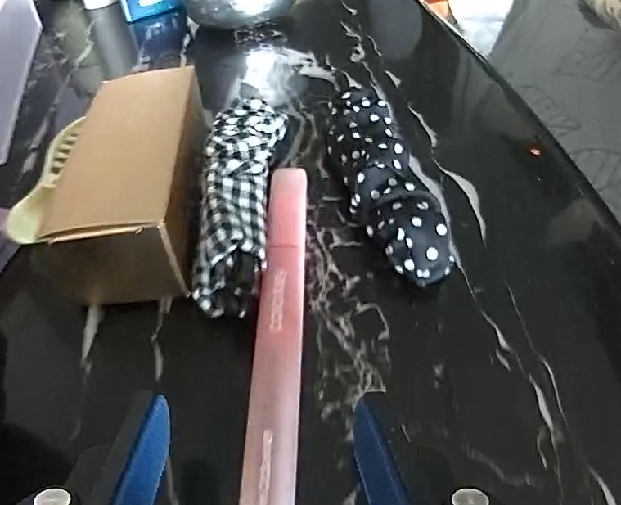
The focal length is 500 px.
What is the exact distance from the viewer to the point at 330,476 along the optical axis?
12.8 centimetres

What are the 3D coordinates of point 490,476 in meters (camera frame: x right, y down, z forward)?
(0.052, 0.062, 0.125)

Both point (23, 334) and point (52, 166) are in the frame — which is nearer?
point (23, 334)

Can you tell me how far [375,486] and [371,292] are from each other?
0.276ft

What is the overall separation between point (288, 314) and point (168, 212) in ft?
0.155

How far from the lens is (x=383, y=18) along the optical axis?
319 mm

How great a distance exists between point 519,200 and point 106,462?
180 millimetres

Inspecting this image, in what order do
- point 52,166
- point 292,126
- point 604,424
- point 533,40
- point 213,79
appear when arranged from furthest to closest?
point 533,40 > point 213,79 > point 292,126 > point 52,166 > point 604,424

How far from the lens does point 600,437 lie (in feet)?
0.422

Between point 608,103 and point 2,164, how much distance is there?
0.430 metres

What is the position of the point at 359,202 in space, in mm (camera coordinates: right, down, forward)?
(17, -18, 176)

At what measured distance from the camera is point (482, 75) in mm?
265

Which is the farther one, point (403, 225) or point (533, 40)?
point (533, 40)

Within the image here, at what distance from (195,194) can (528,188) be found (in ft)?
0.448

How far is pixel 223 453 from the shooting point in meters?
0.133

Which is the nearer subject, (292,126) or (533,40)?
(292,126)

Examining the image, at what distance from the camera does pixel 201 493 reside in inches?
4.94

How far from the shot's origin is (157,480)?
0.097 m

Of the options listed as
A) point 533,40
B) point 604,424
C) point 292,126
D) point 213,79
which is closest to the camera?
point 604,424

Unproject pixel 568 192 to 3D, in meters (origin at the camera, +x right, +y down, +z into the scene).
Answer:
(0.113, -0.027, 0.199)

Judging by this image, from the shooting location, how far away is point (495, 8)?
5.599 feet

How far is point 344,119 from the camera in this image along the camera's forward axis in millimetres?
197

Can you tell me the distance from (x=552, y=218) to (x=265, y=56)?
18.9 centimetres
